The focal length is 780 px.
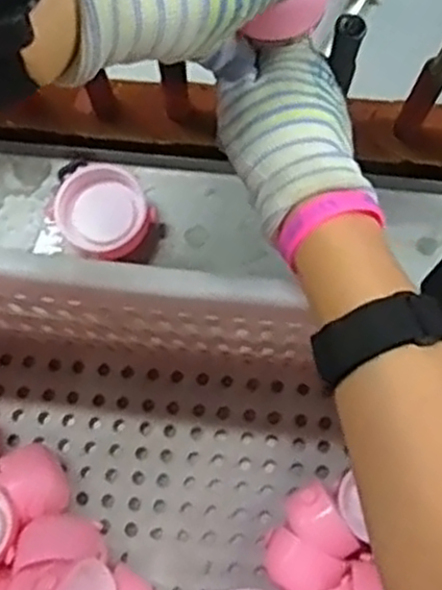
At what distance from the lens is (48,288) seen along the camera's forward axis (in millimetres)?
446

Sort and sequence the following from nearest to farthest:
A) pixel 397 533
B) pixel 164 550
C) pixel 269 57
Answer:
pixel 397 533
pixel 269 57
pixel 164 550

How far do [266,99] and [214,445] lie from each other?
0.37 m

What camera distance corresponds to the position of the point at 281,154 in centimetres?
37.6

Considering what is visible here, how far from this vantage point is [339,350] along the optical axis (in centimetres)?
34.7

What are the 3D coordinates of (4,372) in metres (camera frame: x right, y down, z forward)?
(-0.185, 0.063, 0.694)

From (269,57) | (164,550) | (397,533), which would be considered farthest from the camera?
(164,550)

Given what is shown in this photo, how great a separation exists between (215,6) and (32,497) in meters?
0.45

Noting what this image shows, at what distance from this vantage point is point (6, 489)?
2.041ft

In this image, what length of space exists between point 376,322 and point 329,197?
0.07 meters

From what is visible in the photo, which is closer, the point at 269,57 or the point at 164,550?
the point at 269,57

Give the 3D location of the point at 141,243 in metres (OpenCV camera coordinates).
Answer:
(-0.053, -0.036, 0.523)

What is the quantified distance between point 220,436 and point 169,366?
0.238 ft

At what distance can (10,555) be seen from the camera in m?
0.59

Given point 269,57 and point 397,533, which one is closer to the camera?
point 397,533

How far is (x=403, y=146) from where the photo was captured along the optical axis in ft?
1.70

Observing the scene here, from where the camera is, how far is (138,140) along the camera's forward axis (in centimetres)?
53.2

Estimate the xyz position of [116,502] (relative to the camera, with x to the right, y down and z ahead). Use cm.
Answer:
(-8.4, 16.4, 66.4)

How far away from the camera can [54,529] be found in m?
0.60

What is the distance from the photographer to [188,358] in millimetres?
682

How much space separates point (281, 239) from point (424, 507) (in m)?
0.13

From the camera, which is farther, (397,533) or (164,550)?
(164,550)

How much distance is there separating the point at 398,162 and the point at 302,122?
16.0 centimetres
